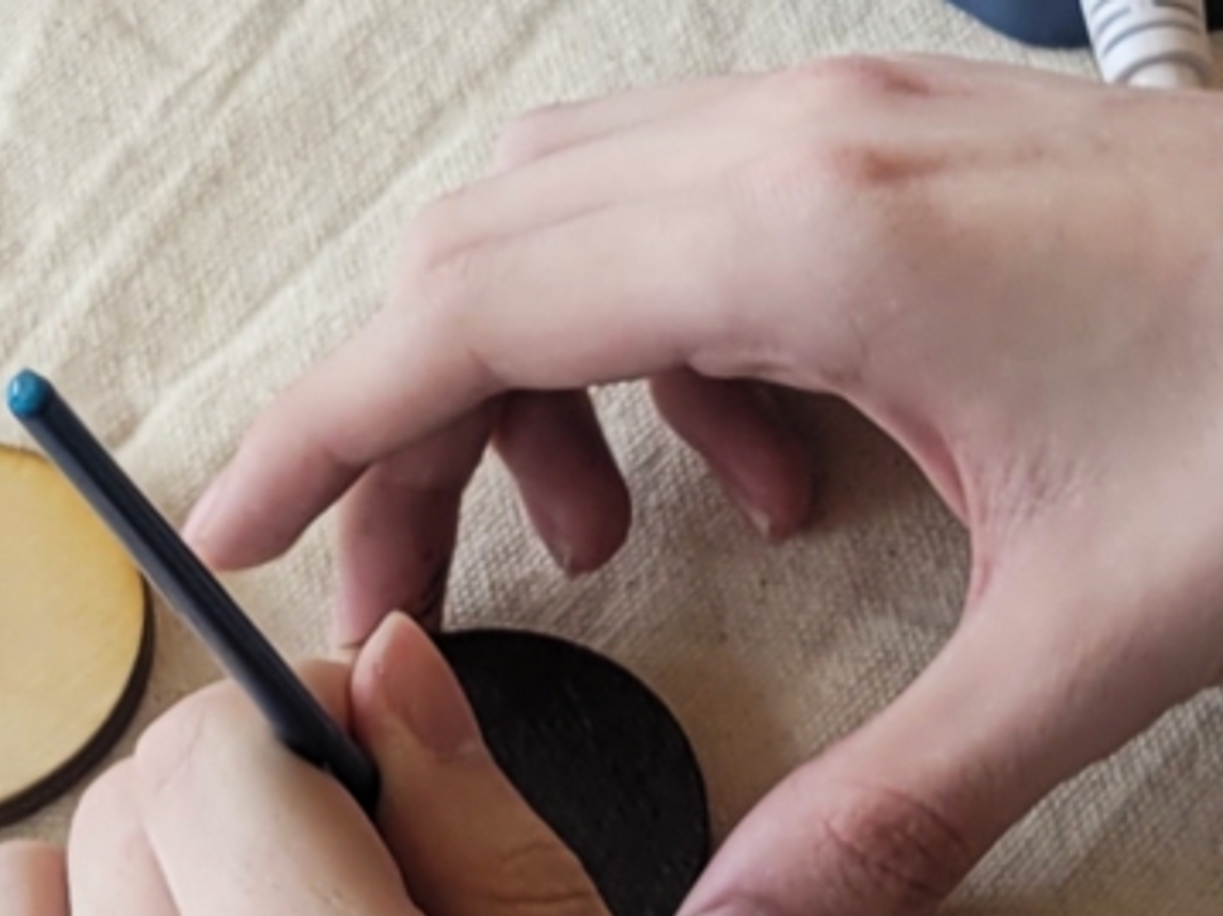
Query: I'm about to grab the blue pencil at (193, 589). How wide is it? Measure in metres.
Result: ~0.007 m.
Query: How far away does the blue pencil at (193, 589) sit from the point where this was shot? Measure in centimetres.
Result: ~43.7 cm.
